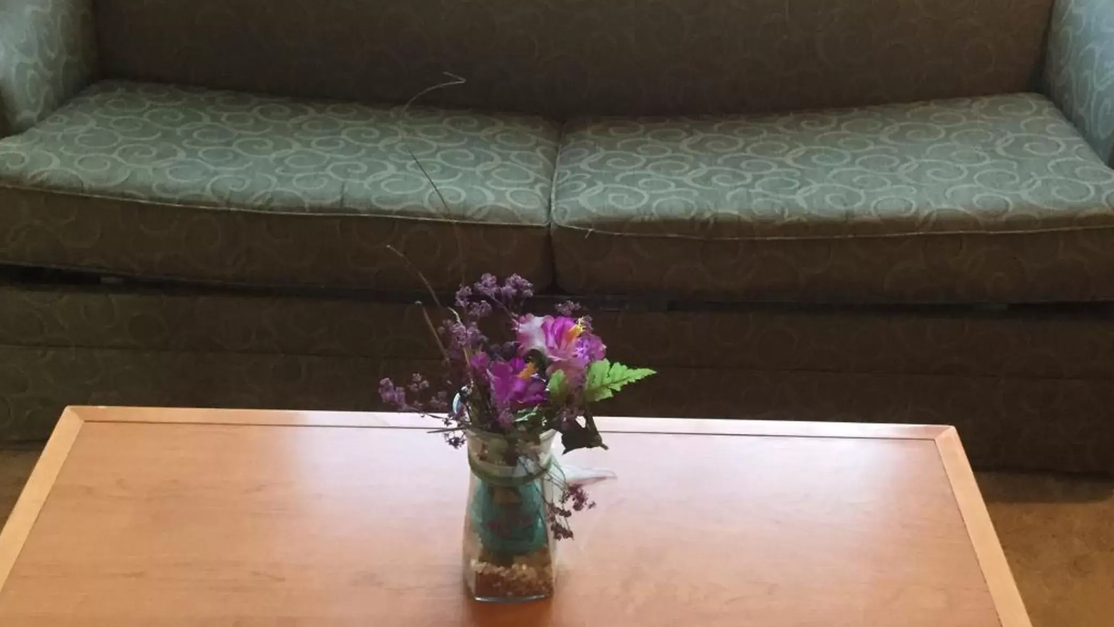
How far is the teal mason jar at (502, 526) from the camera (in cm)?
128.6
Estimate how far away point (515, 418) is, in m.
1.203
